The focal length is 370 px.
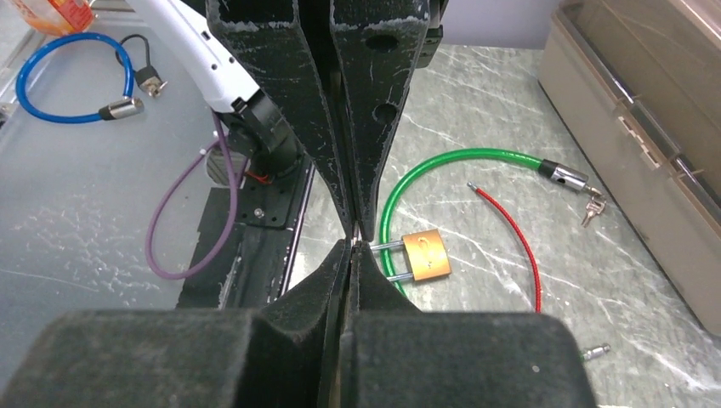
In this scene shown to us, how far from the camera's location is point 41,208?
0.51 metres

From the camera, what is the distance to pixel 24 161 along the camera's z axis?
1.791ft

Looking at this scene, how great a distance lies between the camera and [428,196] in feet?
1.59

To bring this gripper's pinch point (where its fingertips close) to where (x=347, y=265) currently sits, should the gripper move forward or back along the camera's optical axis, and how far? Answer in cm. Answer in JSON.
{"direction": "back", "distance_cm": 3.6}

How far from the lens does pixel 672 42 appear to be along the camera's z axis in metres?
0.34

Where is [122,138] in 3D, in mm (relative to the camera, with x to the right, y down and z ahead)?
(-370, -96, 552)

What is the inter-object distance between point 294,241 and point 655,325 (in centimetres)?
42.2

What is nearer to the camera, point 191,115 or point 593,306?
point 593,306

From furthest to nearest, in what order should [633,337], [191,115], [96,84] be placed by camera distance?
[96,84]
[191,115]
[633,337]

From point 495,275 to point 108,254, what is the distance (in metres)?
0.48

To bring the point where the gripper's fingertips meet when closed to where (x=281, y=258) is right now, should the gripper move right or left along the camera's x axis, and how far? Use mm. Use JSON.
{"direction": "left", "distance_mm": 101}

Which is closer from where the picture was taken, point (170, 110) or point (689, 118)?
point (689, 118)

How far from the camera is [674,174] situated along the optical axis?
357 millimetres

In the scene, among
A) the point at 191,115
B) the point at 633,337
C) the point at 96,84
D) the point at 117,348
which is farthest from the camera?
the point at 96,84

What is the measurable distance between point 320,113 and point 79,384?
0.10 meters

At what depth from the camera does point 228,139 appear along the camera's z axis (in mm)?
424

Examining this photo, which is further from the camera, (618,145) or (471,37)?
(471,37)

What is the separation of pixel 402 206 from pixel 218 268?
0.794 feet

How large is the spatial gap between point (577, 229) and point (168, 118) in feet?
1.96

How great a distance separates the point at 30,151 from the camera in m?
0.55

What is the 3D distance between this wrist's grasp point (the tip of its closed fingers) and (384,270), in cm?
29.7

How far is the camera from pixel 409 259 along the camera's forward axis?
43.3 cm

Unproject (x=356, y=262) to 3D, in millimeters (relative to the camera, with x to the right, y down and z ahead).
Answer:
(-3, 19, 115)

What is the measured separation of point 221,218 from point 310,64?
1.406 feet

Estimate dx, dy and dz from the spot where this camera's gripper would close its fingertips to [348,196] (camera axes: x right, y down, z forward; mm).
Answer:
(-2, -21, 1)

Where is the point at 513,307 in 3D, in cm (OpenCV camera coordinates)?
(16.7, 11.9, 41.8)

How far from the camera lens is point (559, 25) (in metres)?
0.46
